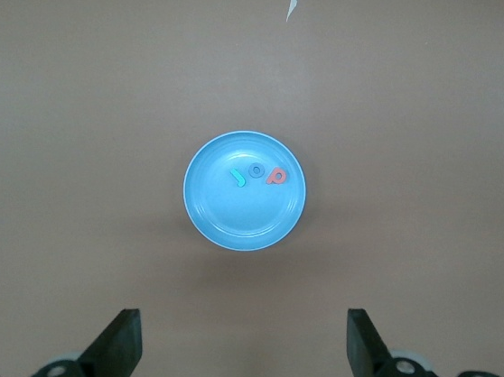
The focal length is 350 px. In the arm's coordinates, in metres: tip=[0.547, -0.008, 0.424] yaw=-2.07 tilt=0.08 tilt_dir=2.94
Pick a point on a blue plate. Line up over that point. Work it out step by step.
Blue plate: at (245, 191)
Where the gripper would land: (255, 181)
Error right in the image ≈ -0.018 m
Error up in the image ≈ -0.018 m
Image right, in the arm's axes = (cos(yaw), sin(yaw)) = (cos(-2.07), sin(-2.07)) = (-0.479, -0.878)
Image up, in the arm's axes = (-sin(yaw), cos(yaw)) = (0.878, -0.479)
Move = error right × image right + error up × image up = -0.018 × (-0.479, -0.878) + (-0.018) × (0.878, -0.479) = (-0.007, 0.024) m
New position = tip + move = (0.547, -0.008) + (-0.007, 0.024) = (0.540, 0.016) m
Length of the move = √((-0.007)² + 0.024²) = 0.025 m
Lined up before moving (within 0.02 m)? 0.025 ≥ 0.02, so no
